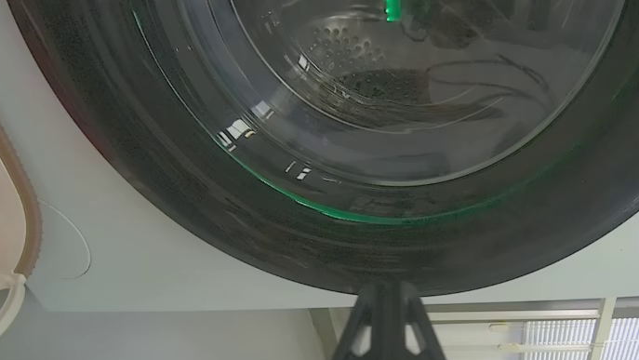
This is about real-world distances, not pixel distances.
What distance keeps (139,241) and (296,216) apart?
0.172 m

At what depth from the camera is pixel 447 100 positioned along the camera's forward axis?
15.73 inches

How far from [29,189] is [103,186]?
6.2cm

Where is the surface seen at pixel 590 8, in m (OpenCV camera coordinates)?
(0.197, -0.126, 0.323)

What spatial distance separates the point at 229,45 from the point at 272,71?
0.130 feet

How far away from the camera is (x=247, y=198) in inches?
15.99

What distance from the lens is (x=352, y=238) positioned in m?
0.411

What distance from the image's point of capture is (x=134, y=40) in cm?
37.1

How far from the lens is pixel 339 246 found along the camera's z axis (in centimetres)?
41.0

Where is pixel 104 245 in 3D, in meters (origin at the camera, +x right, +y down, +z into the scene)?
(-0.216, 0.068, 0.486)

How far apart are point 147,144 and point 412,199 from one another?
0.226 meters

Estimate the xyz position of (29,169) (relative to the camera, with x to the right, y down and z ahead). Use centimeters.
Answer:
(-27.0, -0.7, 46.6)

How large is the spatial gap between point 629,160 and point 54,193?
20.24 inches

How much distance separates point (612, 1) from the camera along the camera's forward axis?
1.017ft

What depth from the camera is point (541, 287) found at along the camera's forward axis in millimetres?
397

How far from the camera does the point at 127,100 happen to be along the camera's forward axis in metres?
0.382

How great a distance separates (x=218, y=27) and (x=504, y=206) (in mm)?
278

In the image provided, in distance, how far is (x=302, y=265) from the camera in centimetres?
40.2
